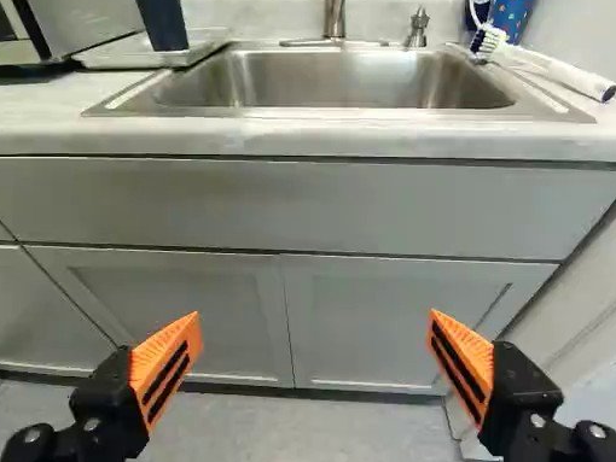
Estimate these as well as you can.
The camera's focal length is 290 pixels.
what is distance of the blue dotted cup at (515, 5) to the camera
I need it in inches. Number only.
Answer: 25.9
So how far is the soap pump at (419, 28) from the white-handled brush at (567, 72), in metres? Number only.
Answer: 0.433
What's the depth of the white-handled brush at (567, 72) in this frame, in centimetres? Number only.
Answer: 43.4
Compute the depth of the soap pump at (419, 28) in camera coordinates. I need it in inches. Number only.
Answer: 29.7
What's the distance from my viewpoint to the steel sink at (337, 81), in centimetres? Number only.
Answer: 73.3
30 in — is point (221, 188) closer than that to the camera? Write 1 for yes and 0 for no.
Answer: 1
